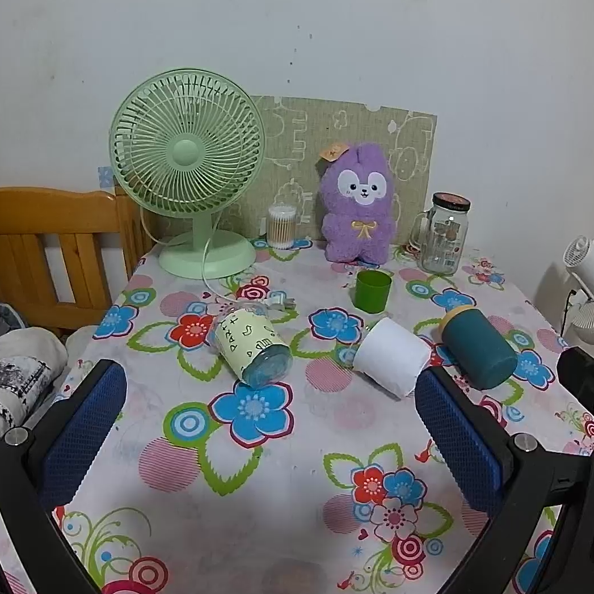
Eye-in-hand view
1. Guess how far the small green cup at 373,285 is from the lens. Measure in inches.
That's 20.0 inches.
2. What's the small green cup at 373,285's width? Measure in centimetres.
The small green cup at 373,285: about 5.1 centimetres.
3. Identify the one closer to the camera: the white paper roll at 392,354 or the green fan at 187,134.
It looks like the white paper roll is nearer.
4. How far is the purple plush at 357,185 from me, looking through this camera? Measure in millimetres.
It's 593 millimetres away.
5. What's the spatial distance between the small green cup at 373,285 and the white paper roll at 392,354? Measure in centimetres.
Approximately 19.1 centimetres.
